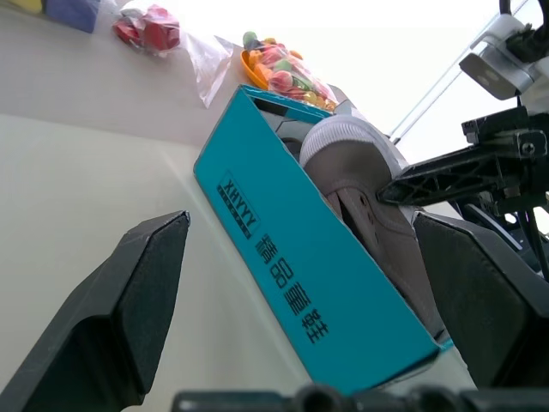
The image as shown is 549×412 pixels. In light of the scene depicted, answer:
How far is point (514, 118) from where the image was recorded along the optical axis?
194 millimetres

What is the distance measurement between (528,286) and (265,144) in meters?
0.204

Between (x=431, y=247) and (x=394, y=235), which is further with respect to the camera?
(x=394, y=235)

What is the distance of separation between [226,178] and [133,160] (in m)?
0.080

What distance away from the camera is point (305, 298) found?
0.747 feet

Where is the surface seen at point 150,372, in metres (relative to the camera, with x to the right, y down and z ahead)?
(-0.027, 0.036, 0.072)

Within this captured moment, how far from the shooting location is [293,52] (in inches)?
25.75

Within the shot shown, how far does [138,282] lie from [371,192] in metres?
0.208

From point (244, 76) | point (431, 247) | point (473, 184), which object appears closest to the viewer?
point (431, 247)

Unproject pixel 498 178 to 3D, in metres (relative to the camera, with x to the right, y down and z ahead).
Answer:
(0.135, -0.018, 0.202)

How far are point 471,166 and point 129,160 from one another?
25.3cm

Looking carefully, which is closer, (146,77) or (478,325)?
(478,325)

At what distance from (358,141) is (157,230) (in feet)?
0.623

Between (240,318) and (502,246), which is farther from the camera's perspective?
(240,318)

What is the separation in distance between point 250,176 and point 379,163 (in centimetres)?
9.5

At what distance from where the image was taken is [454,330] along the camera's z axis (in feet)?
0.270

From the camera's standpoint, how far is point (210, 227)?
27.5 cm

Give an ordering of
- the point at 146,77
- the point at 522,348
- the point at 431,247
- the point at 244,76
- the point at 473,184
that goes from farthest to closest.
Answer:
the point at 244,76 → the point at 146,77 → the point at 473,184 → the point at 431,247 → the point at 522,348

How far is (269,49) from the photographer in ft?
1.990

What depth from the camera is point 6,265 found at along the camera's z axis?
6.82 inches

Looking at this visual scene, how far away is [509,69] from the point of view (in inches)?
7.82

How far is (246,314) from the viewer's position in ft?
0.765

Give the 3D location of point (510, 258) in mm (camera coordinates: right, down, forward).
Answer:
(49, 11, 69)
